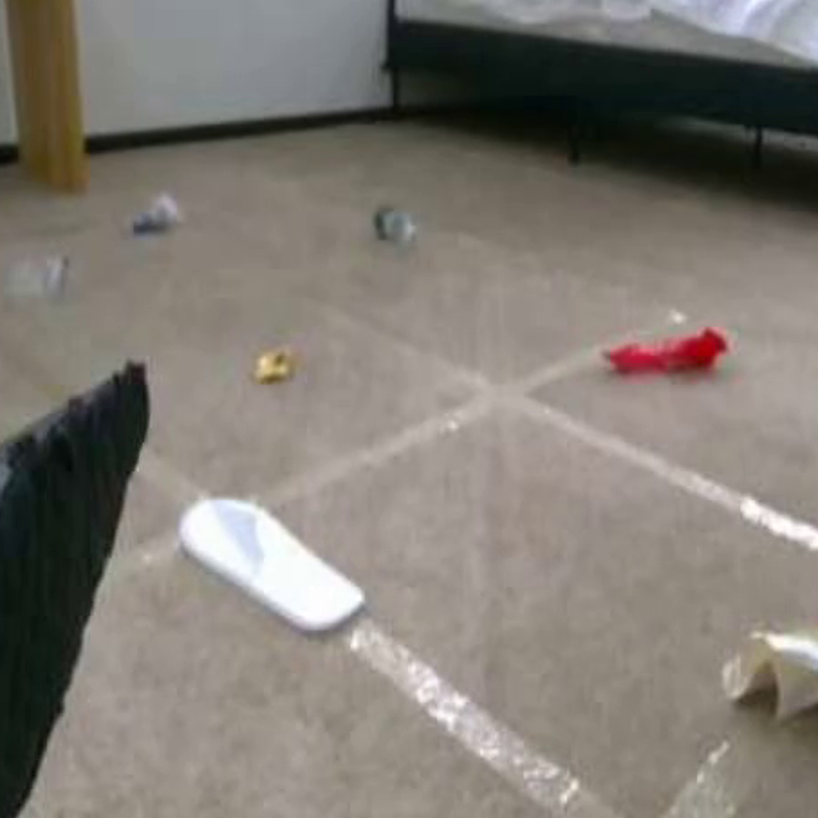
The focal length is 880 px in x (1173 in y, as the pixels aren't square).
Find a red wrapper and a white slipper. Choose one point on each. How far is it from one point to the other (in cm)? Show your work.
Red wrapper: at (699, 351), depth ~ 158.8 cm
White slipper: at (230, 537), depth ~ 105.0 cm
Offset across the image ~ 74.4 cm
Depth offset = 158.8 - 105.0 = 53.8 cm
Distance = sqrt(offset across the image**2 + depth offset**2) = sqrt(74.4**2 + 53.8**2) = 91.8 cm
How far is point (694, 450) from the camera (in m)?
1.323
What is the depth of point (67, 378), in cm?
143.8
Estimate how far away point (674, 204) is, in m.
2.747
